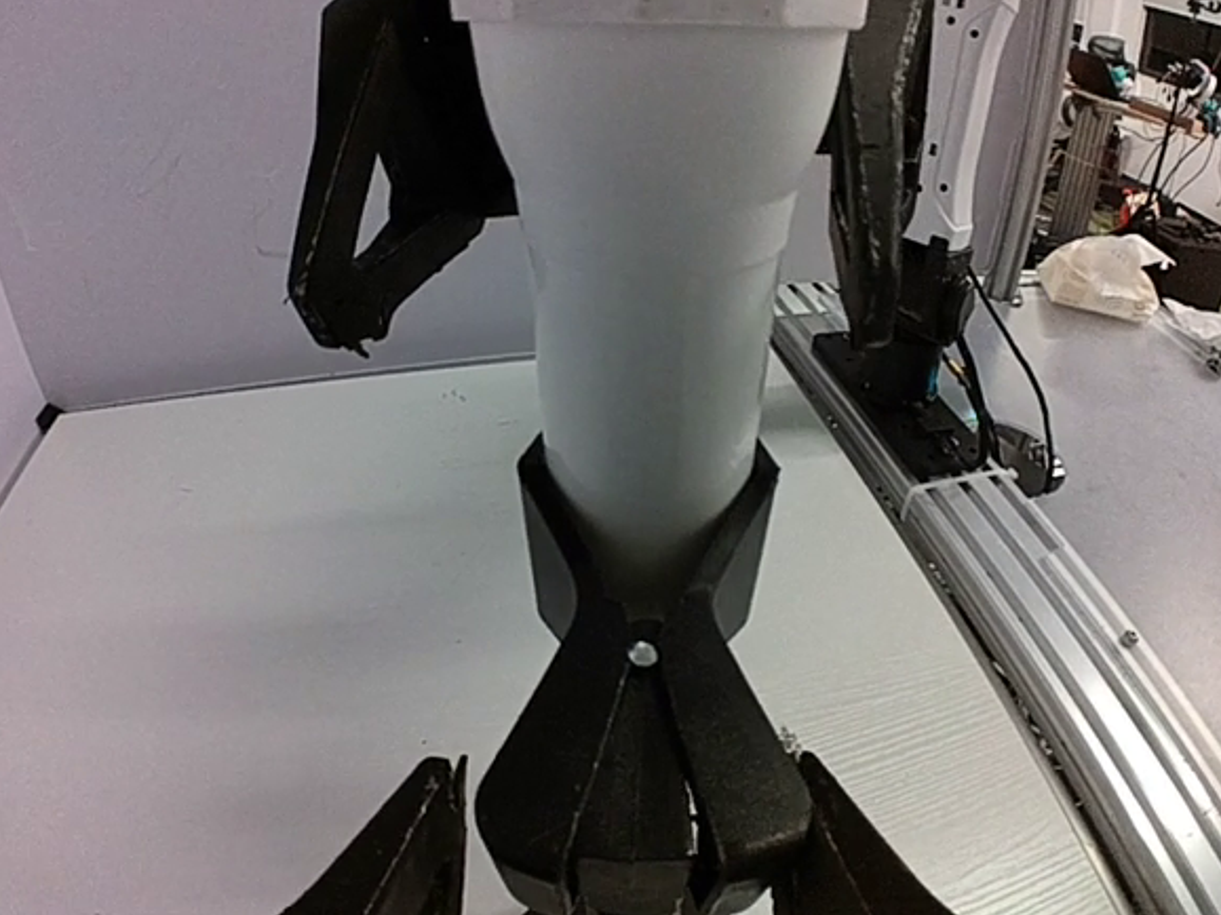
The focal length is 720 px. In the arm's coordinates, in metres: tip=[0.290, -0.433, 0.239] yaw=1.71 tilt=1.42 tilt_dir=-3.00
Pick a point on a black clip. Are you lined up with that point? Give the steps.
Black clip: at (585, 768)
Going straight down, the gripper lands at: (617, 793)
Error right in the picture ~ -0.004 m
Error up in the picture ~ -0.004 m
Picture right, in the arm's axes = (cos(yaw), sin(yaw)) = (cos(1.71), sin(1.71)) = (-0.139, 0.990)
Picture up, in the arm's axes = (-sin(yaw), cos(yaw)) = (-0.990, -0.139)
Move = error right * picture right + error up * picture up = -0.004 * (-0.139, 0.990) + (-0.004) * (-0.990, -0.139) = (0.005, -0.003) m
New position = tip + move = (0.290, -0.433) + (0.005, -0.003) = (0.295, -0.436) m
Distance to move = sqrt(0.005**2 + (-0.003)**2) = 0.006 m
Lined up (within 0.02 m)? 0.006 < 0.02, so yes
